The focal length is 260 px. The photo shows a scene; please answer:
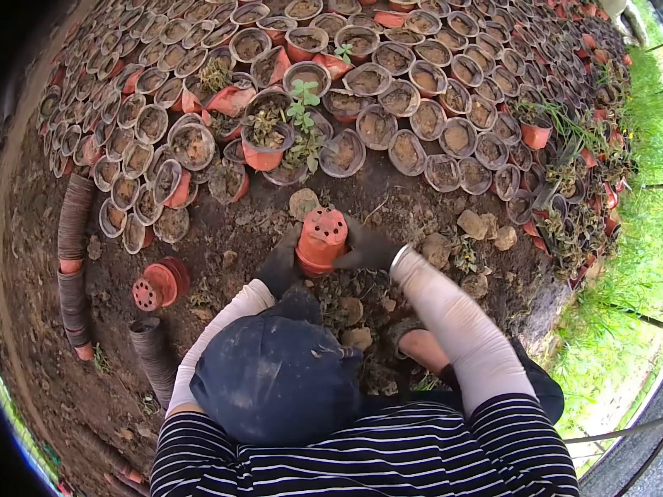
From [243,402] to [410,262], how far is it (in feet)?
1.001

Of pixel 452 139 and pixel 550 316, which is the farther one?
pixel 550 316

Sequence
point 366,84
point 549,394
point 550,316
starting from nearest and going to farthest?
point 549,394, point 366,84, point 550,316

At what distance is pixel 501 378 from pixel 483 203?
1.670ft

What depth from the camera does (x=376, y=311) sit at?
23.90 inches

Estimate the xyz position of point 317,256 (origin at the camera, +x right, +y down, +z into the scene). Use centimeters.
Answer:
(-2.4, 1.4, 43.9)

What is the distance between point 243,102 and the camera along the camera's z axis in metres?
0.443

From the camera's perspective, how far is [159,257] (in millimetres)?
555

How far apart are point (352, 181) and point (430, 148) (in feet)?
0.705

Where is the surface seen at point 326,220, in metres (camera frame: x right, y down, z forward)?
(-0.008, -0.046, 0.420)

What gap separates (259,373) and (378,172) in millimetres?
509

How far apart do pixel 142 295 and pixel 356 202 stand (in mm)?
520

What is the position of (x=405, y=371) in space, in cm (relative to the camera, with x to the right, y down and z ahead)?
(19.7, 33.8, 62.2)

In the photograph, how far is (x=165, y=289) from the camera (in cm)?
45.6

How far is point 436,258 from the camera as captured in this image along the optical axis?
526 mm

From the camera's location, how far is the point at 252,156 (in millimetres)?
446

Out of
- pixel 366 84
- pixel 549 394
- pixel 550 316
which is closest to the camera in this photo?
pixel 549 394

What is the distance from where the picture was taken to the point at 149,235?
20.54 inches

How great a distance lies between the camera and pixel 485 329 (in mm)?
287

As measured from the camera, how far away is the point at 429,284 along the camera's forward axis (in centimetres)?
35.5

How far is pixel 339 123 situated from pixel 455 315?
0.468 meters

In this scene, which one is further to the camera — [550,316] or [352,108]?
[550,316]
